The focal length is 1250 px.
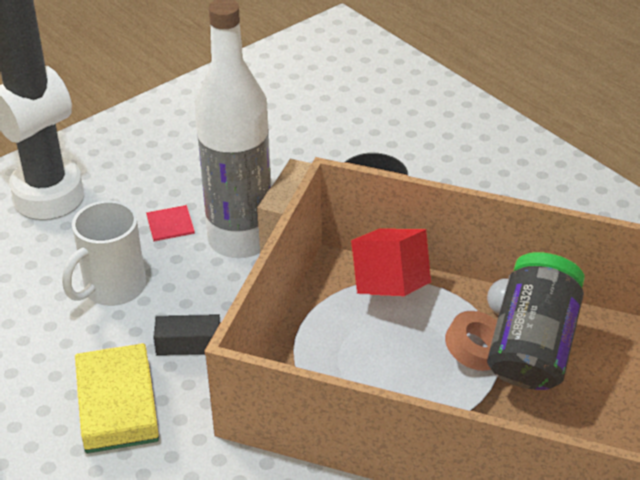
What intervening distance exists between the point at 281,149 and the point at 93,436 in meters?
0.50

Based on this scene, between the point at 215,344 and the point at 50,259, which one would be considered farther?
the point at 50,259

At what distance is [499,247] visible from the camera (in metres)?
1.33

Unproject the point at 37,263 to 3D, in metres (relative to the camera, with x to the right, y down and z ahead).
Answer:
(-0.315, 0.026, 1.400)

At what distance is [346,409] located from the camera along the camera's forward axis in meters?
1.12

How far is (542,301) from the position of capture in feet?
3.89

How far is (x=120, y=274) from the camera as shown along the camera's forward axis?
1.32m

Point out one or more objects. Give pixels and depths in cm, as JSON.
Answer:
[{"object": "box", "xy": [184, 333], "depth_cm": 127.7}, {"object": "tile", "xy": [170, 223], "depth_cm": 144.1}]

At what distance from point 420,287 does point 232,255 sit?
0.756 feet

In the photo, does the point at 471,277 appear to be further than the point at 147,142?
No

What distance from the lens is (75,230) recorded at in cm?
130.3

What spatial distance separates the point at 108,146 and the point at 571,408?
2.191 ft

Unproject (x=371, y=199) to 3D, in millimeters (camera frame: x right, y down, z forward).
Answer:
(55, -43, 1344)

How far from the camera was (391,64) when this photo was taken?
66.30 inches

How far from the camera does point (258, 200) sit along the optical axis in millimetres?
1358

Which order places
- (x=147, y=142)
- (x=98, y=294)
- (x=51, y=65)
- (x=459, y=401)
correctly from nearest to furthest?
(x=459, y=401)
(x=98, y=294)
(x=147, y=142)
(x=51, y=65)

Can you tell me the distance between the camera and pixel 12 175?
57.61 inches

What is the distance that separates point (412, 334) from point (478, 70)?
2.13m
